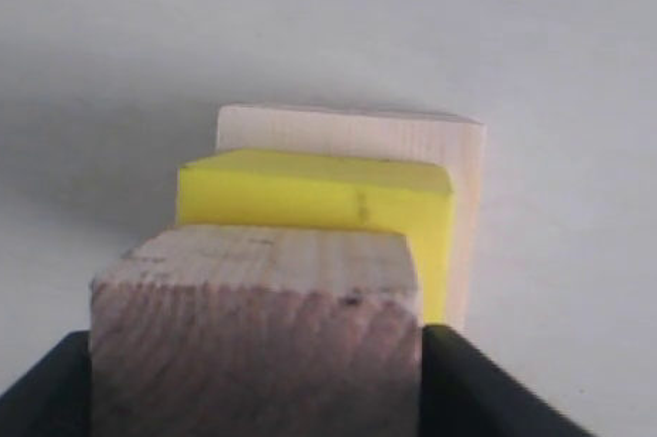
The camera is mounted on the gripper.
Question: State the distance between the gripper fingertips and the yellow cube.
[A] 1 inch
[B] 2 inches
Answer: [B]

